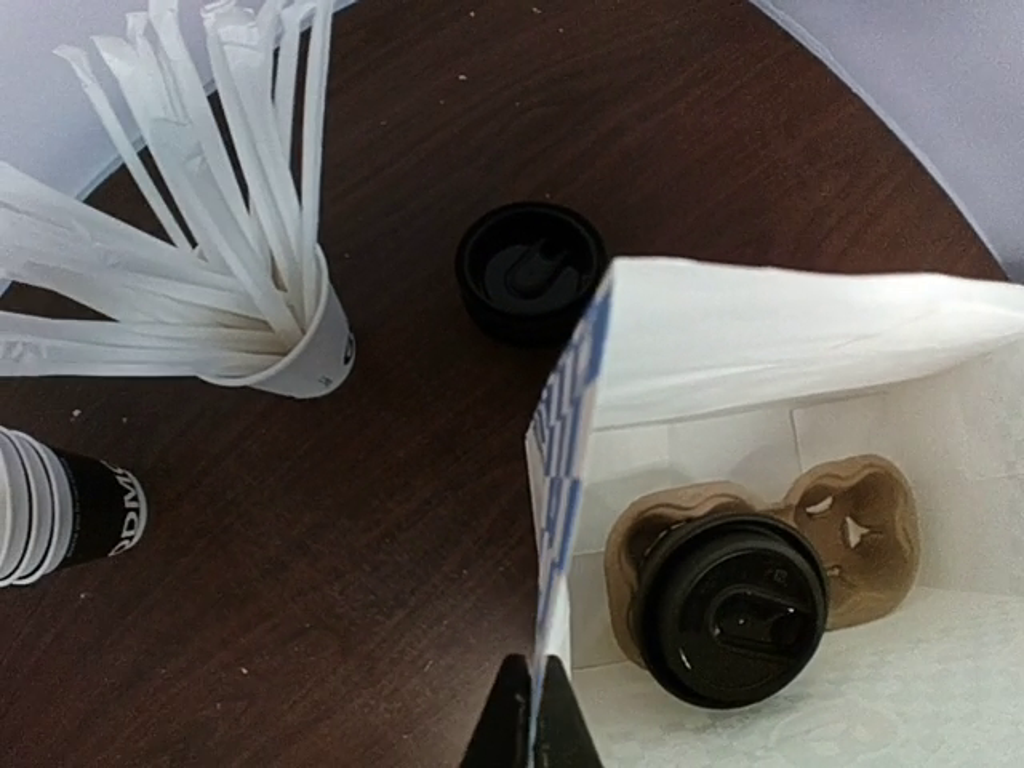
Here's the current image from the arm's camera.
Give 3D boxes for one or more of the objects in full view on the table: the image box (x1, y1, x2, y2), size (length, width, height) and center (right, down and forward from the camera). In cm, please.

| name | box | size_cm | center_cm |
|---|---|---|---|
| white paper cup | [203, 250, 355, 398] | [8.4, 3.0, 10.2] | [-11.5, -1.1, 29.2] |

